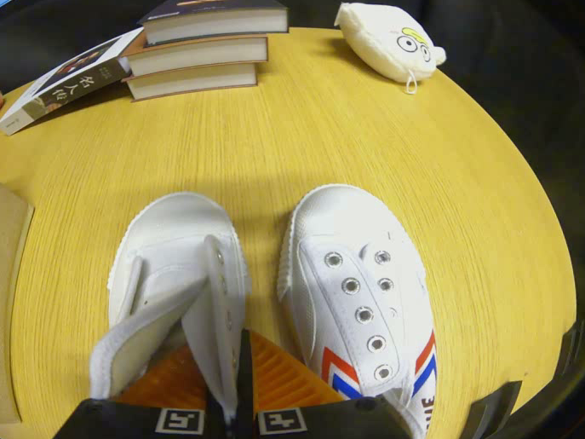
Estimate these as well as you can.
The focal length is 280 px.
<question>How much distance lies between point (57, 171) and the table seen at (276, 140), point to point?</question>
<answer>Roughly 247 millimeters.</answer>
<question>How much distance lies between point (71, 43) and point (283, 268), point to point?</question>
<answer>Roughly 779 millimeters.</answer>
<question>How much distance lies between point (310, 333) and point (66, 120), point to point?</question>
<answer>Roughly 421 millimeters.</answer>
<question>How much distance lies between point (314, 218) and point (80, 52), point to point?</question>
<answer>Roughly 755 millimeters.</answer>
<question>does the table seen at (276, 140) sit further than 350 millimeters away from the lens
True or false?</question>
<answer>false</answer>
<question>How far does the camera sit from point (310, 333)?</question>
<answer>Estimated at 134 millimeters.</answer>
